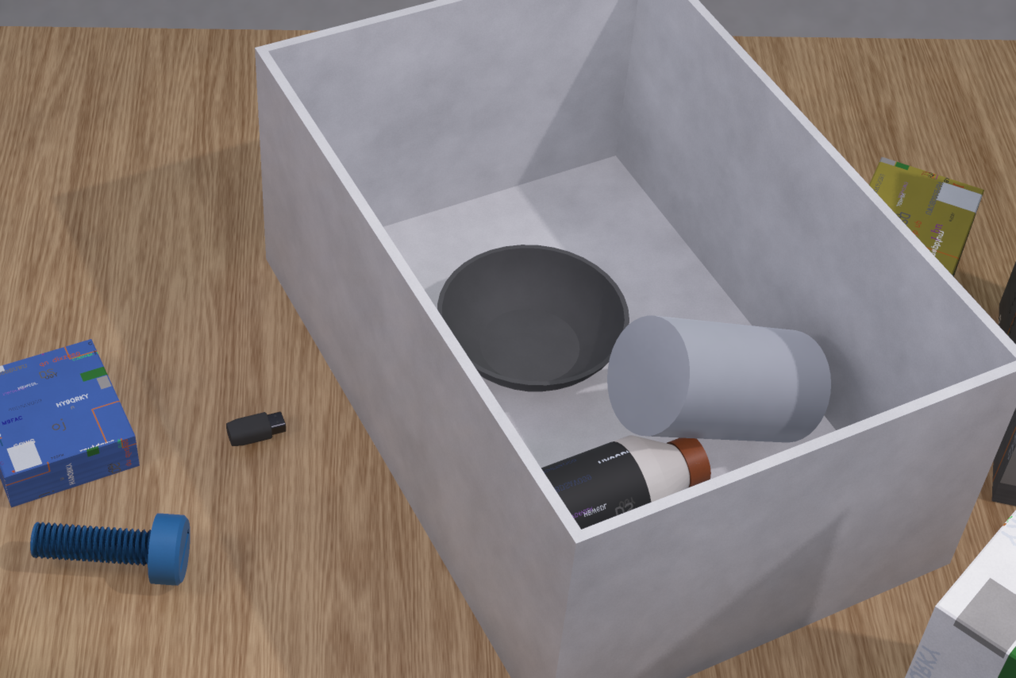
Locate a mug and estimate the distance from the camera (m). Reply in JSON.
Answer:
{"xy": [717, 380], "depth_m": 0.957}

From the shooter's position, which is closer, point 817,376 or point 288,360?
point 817,376

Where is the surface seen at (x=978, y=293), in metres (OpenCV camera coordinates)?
(0.305, -0.030, 1.155)

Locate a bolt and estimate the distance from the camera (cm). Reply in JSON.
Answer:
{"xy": [121, 545], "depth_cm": 95.0}

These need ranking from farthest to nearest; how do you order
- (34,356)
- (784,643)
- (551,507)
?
1. (34,356)
2. (784,643)
3. (551,507)

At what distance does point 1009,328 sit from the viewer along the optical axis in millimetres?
1095

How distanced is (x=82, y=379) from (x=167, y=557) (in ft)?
0.459

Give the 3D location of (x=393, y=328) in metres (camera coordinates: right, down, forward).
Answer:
(-0.060, -0.006, 0.937)

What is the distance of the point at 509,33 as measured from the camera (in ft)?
3.577

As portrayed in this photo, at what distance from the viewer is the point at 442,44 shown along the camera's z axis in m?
1.070

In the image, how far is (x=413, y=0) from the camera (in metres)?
2.649

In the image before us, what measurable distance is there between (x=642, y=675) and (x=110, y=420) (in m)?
0.331

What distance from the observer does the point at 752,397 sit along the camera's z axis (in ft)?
3.198

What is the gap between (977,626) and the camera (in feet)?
2.118

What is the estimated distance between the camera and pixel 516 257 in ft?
3.632

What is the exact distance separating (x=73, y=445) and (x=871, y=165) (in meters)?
0.579

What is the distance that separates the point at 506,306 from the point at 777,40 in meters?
0.356

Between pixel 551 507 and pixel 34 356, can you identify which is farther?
pixel 34 356

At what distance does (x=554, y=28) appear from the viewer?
110.5cm
